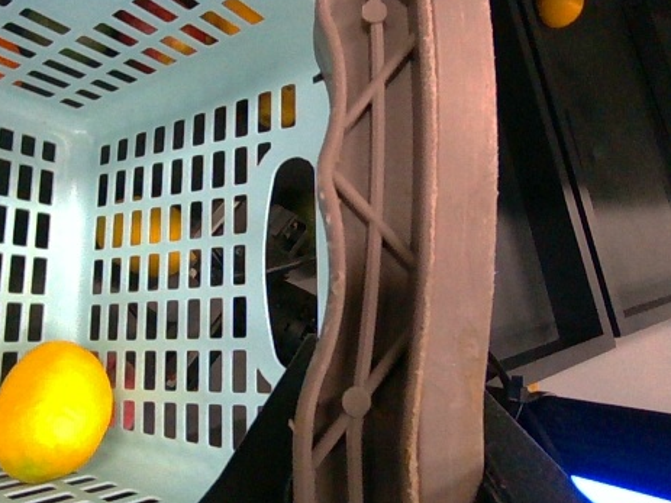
- width of the lemon at (x=54, y=402) (cm): 5.7
- camera range to the lemon at (x=54, y=402) (cm): 29.0
